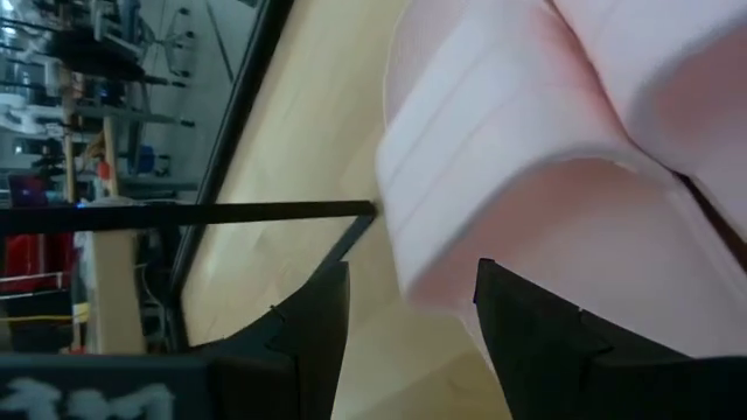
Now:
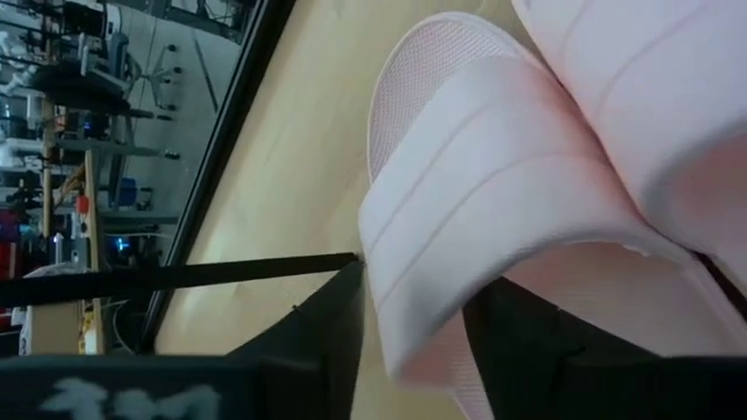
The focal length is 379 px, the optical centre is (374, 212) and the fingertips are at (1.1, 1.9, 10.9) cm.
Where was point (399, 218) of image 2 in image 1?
[416, 154]
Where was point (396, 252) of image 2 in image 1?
[413, 183]
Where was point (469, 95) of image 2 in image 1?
[477, 34]
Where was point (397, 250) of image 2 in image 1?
[414, 181]
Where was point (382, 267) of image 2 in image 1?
[401, 197]
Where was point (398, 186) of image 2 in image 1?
[411, 124]
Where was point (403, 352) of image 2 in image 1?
[415, 273]
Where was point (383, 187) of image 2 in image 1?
[399, 128]
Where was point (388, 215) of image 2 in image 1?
[405, 151]
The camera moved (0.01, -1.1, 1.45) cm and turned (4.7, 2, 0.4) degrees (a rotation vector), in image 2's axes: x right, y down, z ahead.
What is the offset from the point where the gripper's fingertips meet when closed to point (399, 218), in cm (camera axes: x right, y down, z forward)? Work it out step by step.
Match in image 1: (416, 154)
Lens distortion: small
Corrected for the turn = (416, 154) rotated by (-4.7, -2, -0.4) degrees = (402, 185)
Parallax in y = 185 - 218 = -33 px
Pixels from centre = 185 - 212 = -27 px
Depth = (focal length * move down - pixels from centre * move ahead) / parallax = (379 * (-1.1) - (-27) * 1.45) / (-33) = (-416.9 - (-39.15)) / (-33) = -377.75 / (-33) = 11.4 cm
Right of the camera = (x - centre x) * depth / focal length = (399 - 374) * 11.4 / 379 = 0.8 cm
Down from the camera = (y - centre y) * depth / focal length = (218 - 212) * 11.4 / 379 = 0.2 cm
From the fingertips = (right, down, depth) - fingertips = (0.8, 0.2, 11.4) - (1.1, 1.9, 10.9) = (-0.3, -1.7, 0.5) cm
Between the fingers? maybe
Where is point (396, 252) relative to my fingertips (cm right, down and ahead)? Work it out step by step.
Match in image 1: (413, 183)
Lens distortion: small
Corrected for the turn = (413, 183) rotated by (-4.7, -2, -0.4) degrees = (399, 214)
Parallax in y = 214 - 252 = -38 px
Pixels from centre = 214 - 212 = 2 px
Depth = (focal length * move down - pixels from centre * move ahead) / parallax = (379 * (-1.1) - 2 * 1.45) / (-38) = (-416.9 - 2.9) / (-38) = -419.8 / (-38) = 11.0 cm
Right of the camera = (x - centre x) * depth / focal length = (396 - 374) * 11.0 / 379 = 0.6 cm
Down from the camera = (y - centre y) * depth / focal length = (252 - 212) * 11.0 / 379 = 1.2 cm
From the fingertips = (right, down, depth) - fingertips = (0.6, 1.2, 11.0) - (1.1, 1.9, 10.9) = (-0.5, -0.7, 0.1) cm
Between the fingers? yes
